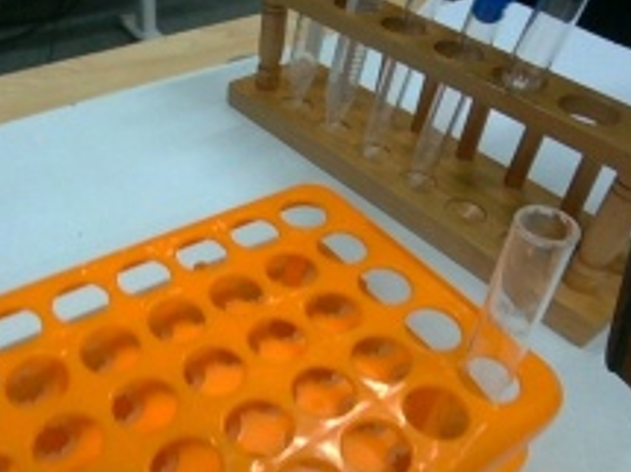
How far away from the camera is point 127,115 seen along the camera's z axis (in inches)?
14.44

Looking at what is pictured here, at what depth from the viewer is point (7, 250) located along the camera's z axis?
271 mm

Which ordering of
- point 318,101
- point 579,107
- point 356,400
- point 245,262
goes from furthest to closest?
point 318,101, point 579,107, point 245,262, point 356,400

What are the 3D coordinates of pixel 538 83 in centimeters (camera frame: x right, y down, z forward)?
(8.8, -6.1, 26.5)

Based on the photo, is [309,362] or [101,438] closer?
[101,438]

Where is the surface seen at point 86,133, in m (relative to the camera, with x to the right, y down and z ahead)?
(-0.130, -0.058, 0.348)

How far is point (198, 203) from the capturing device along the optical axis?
0.313m

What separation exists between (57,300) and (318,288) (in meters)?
0.090

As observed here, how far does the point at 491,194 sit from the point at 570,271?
62mm

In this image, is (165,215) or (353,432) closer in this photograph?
(353,432)

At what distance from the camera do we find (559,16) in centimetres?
24.2

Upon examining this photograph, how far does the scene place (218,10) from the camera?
204.2 cm

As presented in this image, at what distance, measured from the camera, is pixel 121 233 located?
0.290m

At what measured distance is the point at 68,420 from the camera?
0.538 feet

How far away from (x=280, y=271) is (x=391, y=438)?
0.072 meters

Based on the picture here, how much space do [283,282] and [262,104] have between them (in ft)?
0.555

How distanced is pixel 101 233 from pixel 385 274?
133 millimetres

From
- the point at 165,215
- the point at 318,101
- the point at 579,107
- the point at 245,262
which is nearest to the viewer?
the point at 245,262

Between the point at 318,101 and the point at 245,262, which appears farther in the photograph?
the point at 318,101

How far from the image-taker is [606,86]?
0.464m

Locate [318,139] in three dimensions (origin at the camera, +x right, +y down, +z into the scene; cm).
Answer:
(0.1, -5.2, 34.6)

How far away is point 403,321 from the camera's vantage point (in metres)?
0.206

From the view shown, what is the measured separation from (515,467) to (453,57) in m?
0.173
